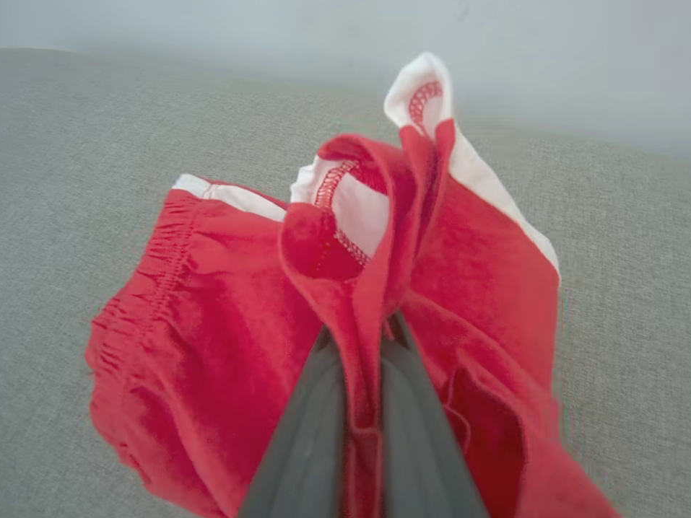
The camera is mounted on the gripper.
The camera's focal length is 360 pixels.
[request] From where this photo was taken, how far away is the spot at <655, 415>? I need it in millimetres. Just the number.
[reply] 133
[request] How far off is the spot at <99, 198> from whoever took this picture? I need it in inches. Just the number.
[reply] 9.7
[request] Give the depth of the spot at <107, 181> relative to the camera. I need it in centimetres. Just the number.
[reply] 25.4
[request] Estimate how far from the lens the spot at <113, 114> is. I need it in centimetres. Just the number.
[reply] 30.0
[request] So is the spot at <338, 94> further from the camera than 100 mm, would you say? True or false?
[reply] true
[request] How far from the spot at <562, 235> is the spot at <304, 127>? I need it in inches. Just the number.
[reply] 7.3
